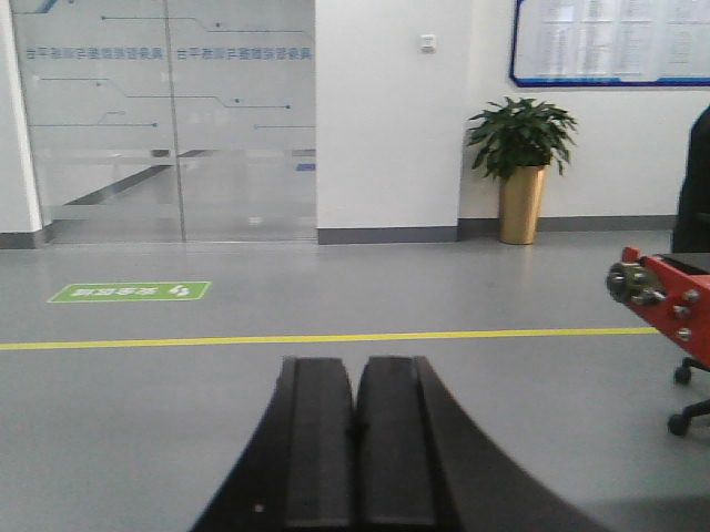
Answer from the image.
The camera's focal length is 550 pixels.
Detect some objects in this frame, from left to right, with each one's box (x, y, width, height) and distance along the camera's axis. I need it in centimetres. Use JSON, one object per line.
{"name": "green potted plant", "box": [467, 98, 110, 146], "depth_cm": 343.9}
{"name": "blue framed notice board", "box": [510, 0, 200, 86], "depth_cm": 367.2}
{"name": "black office chair", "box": [668, 357, 42, 80], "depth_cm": 168.7}

